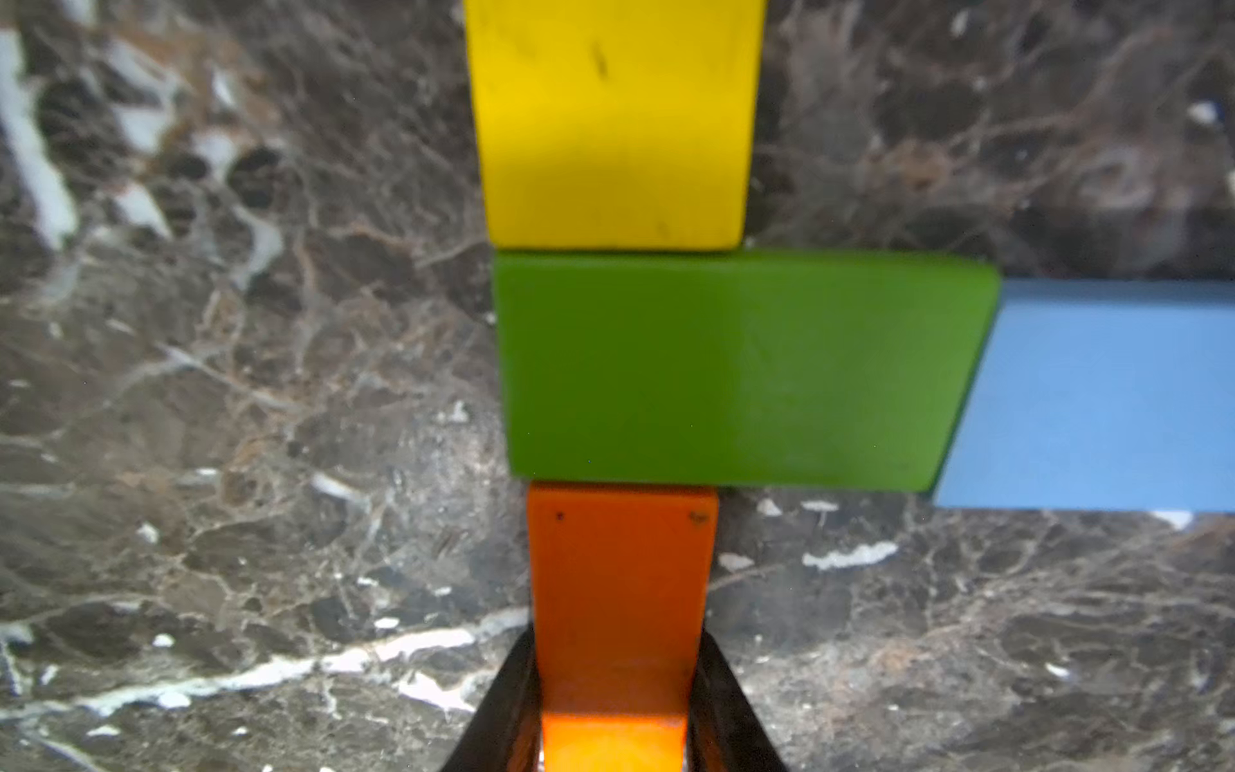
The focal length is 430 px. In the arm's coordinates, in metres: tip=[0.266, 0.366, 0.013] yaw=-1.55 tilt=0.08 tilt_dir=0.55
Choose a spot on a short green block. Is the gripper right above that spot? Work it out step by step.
Short green block: at (734, 367)
Spot straight below the gripper: (614, 641)
Error right in the picture ≈ 0.015 m
Error up in the picture ≈ 0.066 m
Picture right, in the arm's axes = (cos(yaw), sin(yaw)) = (cos(-1.55), sin(-1.55)) = (0.021, -1.000)
Picture up, in the arm's axes = (-sin(yaw), cos(yaw)) = (1.000, 0.021)
Move = error right * picture right + error up * picture up = 0.015 * (0.021, -1.000) + 0.066 * (1.000, 0.021) = (0.066, -0.014) m
Target = tip + move = (0.266, 0.366) + (0.066, -0.014) = (0.332, 0.352) m
Distance to move = sqrt(0.066^2 + (-0.014)^2) = 0.067 m
Lined up (within 0.02 m)? 0.067 >= 0.02, so no
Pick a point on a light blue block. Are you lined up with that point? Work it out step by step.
Light blue block: at (1095, 395)
Spot straight below the gripper: (614, 641)
Error right in the picture ≈ 0.061 m
Error up in the picture ≈ 0.063 m
Picture right, in the arm's axes = (cos(yaw), sin(yaw)) = (cos(-1.55), sin(-1.55)) = (0.021, -1.000)
Picture up, in the arm's axes = (-sin(yaw), cos(yaw)) = (1.000, 0.021)
Move = error right * picture right + error up * picture up = 0.061 * (0.021, -1.000) + 0.063 * (1.000, 0.021) = (0.064, -0.060) m
Target = tip + move = (0.266, 0.366) + (0.064, -0.060) = (0.330, 0.306) m
Distance to move = sqrt(0.064^2 + (-0.060)^2) = 0.088 m
Lined up (within 0.02 m)? 0.088 >= 0.02, so no
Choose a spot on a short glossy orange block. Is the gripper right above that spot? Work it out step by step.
Short glossy orange block: at (621, 568)
Spot straight below the gripper: (614, 641)
Error right in the picture ≈ 0.002 m
Error up in the picture ≈ 0.033 m
Picture right, in the arm's axes = (cos(yaw), sin(yaw)) = (cos(-1.55), sin(-1.55)) = (0.021, -1.000)
Picture up, in the arm's axes = (-sin(yaw), cos(yaw)) = (1.000, 0.021)
Move = error right * picture right + error up * picture up = 0.002 * (0.021, -1.000) + 0.033 * (1.000, 0.021) = (0.033, -0.001) m
Target = tip + move = (0.266, 0.366) + (0.033, -0.001) = (0.299, 0.365) m
Distance to move = sqrt(0.033^2 + (-0.001)^2) = 0.033 m
Lined up (within 0.02 m)? 0.033 >= 0.02, so no
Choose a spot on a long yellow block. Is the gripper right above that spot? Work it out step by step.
Long yellow block: at (612, 120)
Spot straight below the gripper: (614, 641)
Error right in the picture ≈ 0.000 m
Error up in the picture ≈ 0.090 m
Picture right, in the arm's axes = (cos(yaw), sin(yaw)) = (cos(-1.55), sin(-1.55)) = (0.021, -1.000)
Picture up, in the arm's axes = (-sin(yaw), cos(yaw)) = (1.000, 0.021)
Move = error right * picture right + error up * picture up = 0.000 * (0.021, -1.000) + 0.090 * (1.000, 0.021) = (0.090, 0.002) m
Target = tip + move = (0.266, 0.366) + (0.090, 0.002) = (0.356, 0.368) m
Distance to move = sqrt(0.090^2 + 0.002^2) = 0.090 m
Lined up (within 0.02 m)? 0.090 >= 0.02, so no
